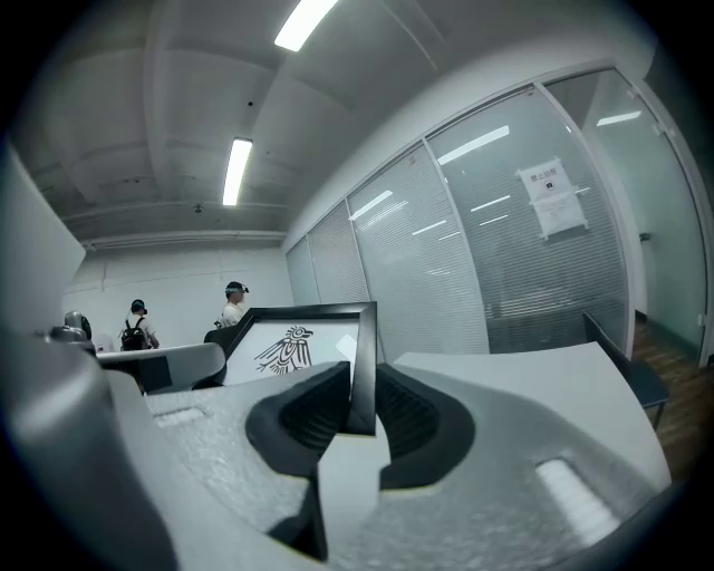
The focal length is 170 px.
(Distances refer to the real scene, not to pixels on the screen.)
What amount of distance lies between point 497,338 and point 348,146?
284.3 centimetres

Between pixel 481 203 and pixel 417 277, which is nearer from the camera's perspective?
pixel 481 203

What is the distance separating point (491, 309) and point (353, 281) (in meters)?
1.59

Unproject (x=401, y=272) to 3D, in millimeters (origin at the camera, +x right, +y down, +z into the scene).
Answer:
(436, -85, 1694)

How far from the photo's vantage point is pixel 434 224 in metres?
1.39

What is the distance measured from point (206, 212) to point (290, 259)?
2.15 metres

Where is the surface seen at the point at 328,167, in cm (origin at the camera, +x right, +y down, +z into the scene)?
(-47.6, -180.6, 238.2)

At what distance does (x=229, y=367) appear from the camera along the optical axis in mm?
115

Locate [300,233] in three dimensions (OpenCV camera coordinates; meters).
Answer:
(-1.147, -0.941, 3.195)

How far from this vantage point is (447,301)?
1.37 m

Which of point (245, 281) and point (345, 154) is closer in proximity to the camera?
point (345, 154)

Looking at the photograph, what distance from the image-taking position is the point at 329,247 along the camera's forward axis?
8.340 ft

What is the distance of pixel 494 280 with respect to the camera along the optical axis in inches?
42.79

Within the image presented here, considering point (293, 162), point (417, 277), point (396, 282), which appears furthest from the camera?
point (293, 162)

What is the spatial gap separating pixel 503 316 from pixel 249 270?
4278 millimetres

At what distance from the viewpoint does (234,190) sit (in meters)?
1.98

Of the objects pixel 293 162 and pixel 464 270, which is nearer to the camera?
pixel 464 270

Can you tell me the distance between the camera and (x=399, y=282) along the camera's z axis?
171.8 centimetres

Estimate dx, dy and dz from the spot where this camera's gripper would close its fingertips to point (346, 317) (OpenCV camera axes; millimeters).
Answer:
(-4, -20, 43)

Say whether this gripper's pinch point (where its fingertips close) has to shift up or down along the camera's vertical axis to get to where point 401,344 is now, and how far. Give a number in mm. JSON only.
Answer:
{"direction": "down", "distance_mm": 645}

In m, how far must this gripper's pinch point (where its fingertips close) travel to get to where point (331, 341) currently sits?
0.03

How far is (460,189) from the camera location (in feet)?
3.88

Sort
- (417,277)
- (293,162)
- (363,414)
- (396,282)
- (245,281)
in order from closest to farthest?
(363,414) → (417,277) → (396,282) → (293,162) → (245,281)

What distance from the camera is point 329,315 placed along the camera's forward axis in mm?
151

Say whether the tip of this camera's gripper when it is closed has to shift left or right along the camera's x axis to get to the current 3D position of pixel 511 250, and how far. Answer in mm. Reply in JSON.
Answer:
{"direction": "right", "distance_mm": 1127}

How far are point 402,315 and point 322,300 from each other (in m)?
1.55

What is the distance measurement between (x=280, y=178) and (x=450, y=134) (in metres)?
3.22
